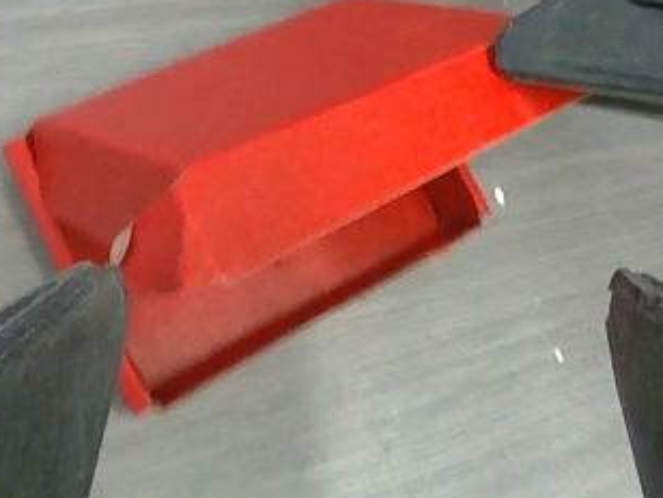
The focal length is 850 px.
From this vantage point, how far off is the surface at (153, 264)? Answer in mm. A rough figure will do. 172
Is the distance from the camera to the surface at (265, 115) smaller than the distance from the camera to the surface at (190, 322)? Yes.
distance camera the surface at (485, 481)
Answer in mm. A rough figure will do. 285
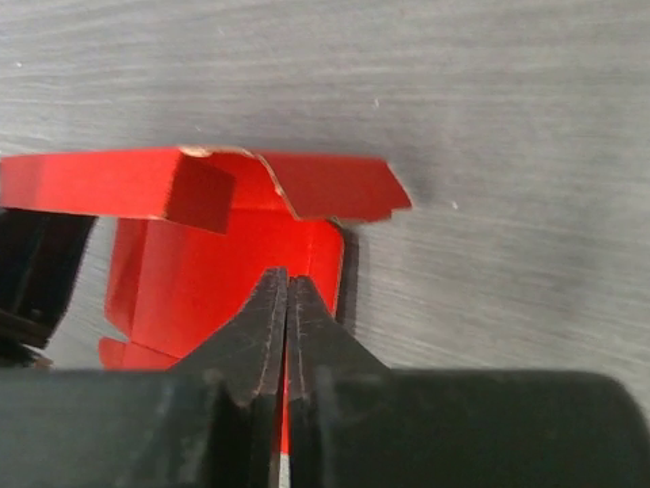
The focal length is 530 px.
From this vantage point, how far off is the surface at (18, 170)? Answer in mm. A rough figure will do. 217
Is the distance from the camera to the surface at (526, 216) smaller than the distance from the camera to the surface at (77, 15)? Yes.
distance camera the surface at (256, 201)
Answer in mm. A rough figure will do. 238
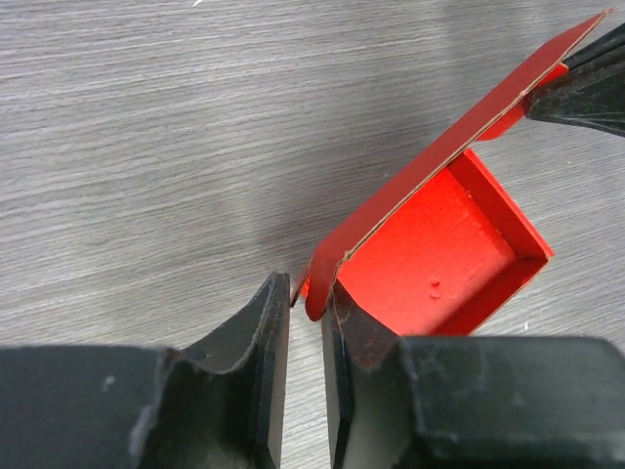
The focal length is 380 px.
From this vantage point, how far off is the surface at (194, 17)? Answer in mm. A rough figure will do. 210
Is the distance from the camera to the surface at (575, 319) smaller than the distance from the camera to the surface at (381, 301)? No.
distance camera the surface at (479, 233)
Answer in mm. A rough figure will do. 242
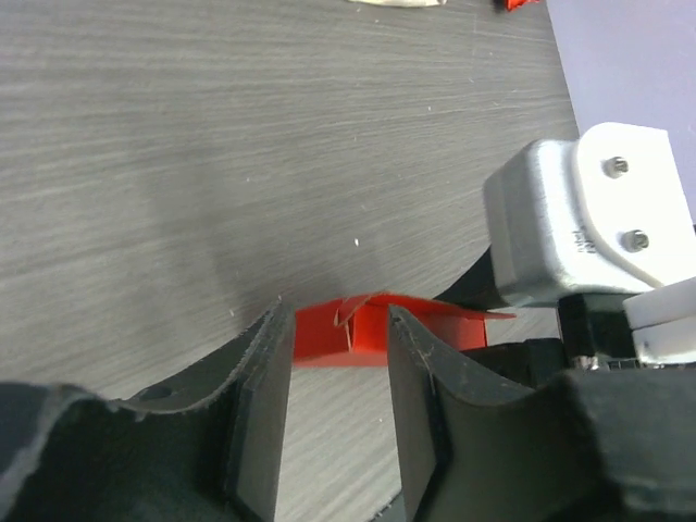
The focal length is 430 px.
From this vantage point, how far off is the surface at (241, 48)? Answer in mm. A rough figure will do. 283
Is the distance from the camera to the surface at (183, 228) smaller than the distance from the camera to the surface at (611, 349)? No.
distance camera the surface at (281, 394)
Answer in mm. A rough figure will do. 120
